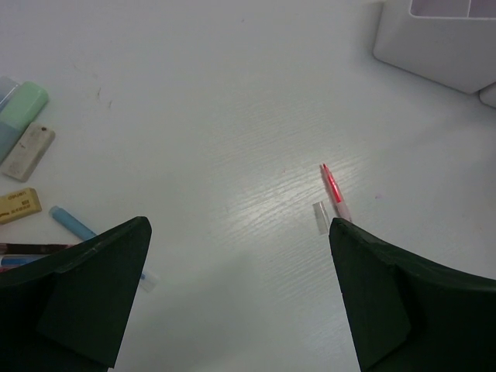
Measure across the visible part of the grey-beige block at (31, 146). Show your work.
Real span ~ 5.5 cm
Endpoints: (11, 177), (44, 127)
Span in pixels = sqrt((44 - 11)**2 + (177 - 127)**2) = 60 px
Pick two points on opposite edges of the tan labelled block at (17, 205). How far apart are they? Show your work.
Real span ~ 2.4 cm
Endpoints: (13, 192), (21, 217)
Span in pixels = sqrt((21 - 13)**2 + (217 - 192)**2) = 26 px
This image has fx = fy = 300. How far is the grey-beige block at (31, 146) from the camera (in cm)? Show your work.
Distance from the camera = focal length * real span / span in pixels = 300 * 5.5 / 60 = 27.5 cm
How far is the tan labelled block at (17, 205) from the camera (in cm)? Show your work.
Distance from the camera = focal length * real span / span in pixels = 300 * 2.4 / 26 = 27.7 cm
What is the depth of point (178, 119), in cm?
31.5
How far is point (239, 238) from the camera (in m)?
0.301
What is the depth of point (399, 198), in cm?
33.6
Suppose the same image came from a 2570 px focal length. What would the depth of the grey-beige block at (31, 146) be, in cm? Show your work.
Distance from the camera = focal length * real span / span in pixels = 2570 * 5.5 / 60 = 235.6 cm
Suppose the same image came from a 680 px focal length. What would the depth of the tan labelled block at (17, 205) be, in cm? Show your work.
Distance from the camera = focal length * real span / span in pixels = 680 * 2.4 / 26 = 62.8 cm
